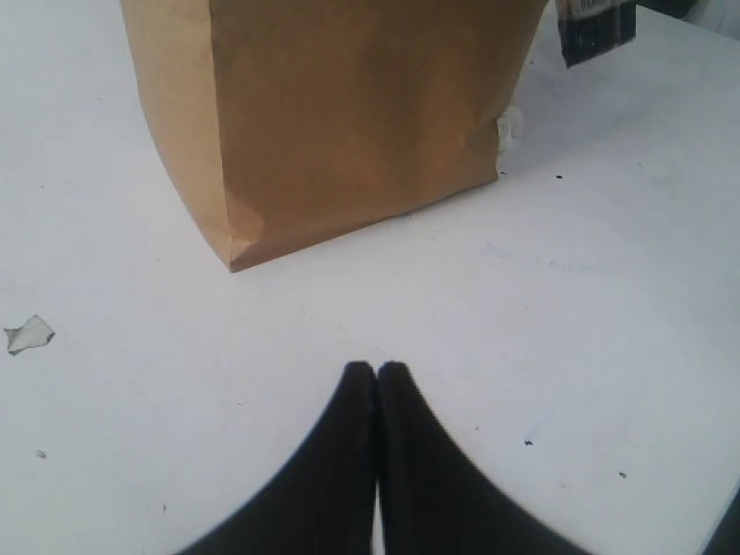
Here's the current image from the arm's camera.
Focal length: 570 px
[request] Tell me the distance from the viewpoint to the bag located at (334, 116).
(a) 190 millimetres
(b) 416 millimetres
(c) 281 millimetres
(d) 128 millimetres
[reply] (c)
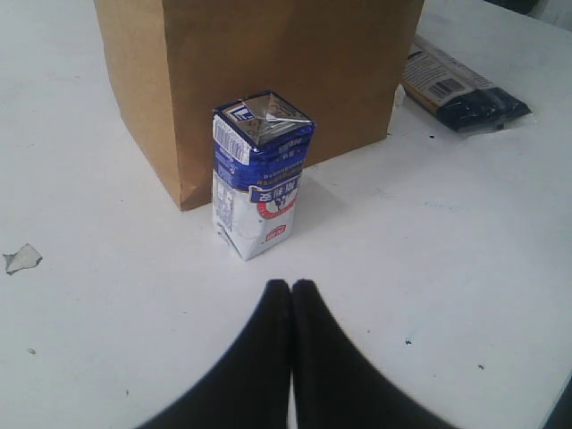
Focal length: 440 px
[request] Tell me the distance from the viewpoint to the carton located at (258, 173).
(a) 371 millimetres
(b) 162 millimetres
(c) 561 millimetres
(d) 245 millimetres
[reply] (d)
